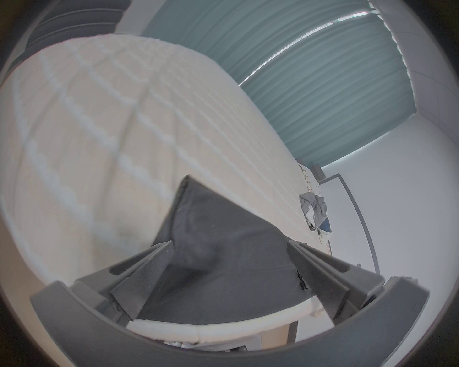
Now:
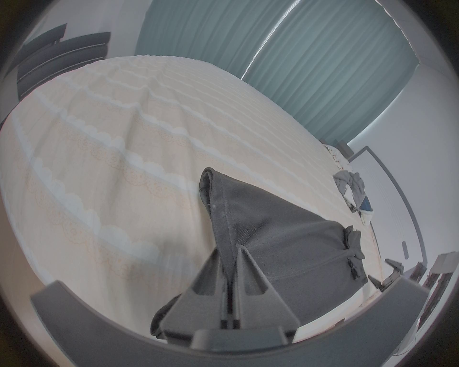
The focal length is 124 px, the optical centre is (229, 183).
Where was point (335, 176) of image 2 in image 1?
[301, 196]
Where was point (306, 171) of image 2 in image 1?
[274, 190]
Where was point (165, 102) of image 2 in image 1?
[160, 103]
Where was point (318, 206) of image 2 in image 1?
[277, 223]
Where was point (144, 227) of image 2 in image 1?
[129, 224]
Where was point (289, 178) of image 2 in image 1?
[256, 194]
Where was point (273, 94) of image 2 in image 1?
[265, 107]
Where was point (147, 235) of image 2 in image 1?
[131, 232]
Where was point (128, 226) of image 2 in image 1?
[116, 222]
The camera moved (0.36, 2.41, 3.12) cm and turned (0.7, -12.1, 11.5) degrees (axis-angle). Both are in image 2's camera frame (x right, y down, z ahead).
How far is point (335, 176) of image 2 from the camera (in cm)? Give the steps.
In image 1: (301, 196)
Lens distortion: too large to triangulate
Depth ≈ 55.1 cm
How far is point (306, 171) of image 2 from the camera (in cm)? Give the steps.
In image 1: (274, 190)
Lens distortion: too large to triangulate
Depth ≈ 34.4 cm
